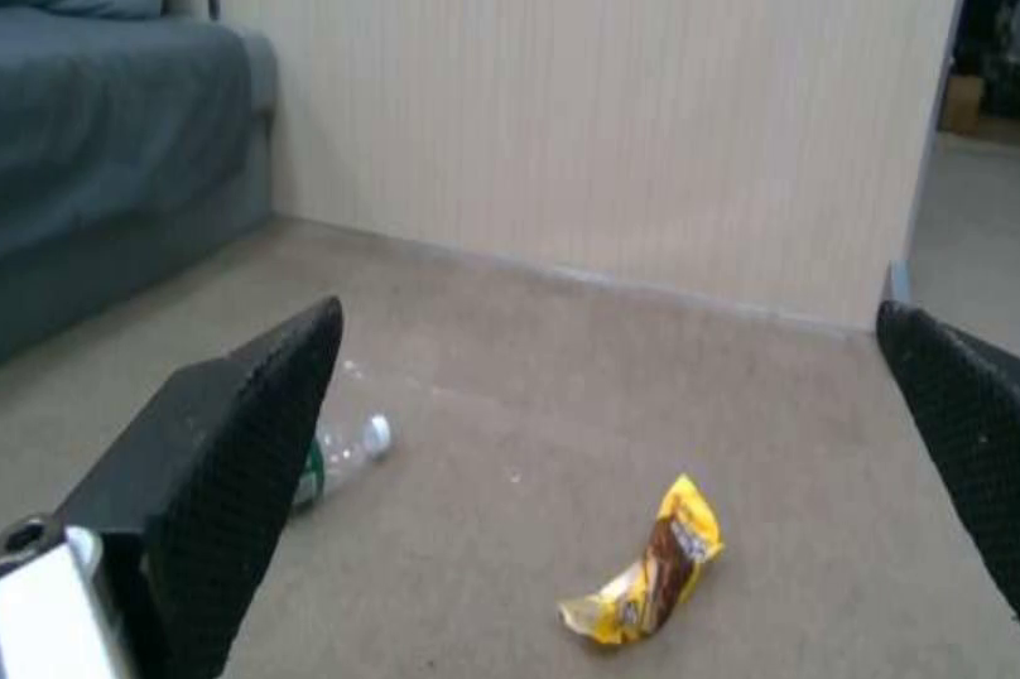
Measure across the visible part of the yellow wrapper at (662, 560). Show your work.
Real size ≈ 16.6 cm
Endpoints: (588, 639), (711, 508)
Size in the image = √((711 − 588)² + (639 − 508)²) = 180 px
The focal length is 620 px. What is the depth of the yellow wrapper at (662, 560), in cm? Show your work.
Depth = focal length × real size ÷ size in the image = 620 × 16.6 ÷ 180 = 57.2 cm
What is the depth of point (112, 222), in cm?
93.2
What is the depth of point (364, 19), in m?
1.224
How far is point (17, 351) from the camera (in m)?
0.835
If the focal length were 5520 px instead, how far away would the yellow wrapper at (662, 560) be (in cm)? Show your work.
Depth = focal length × real size ÷ size in the image = 5520 × 16.6 ÷ 180 = 509.1 cm
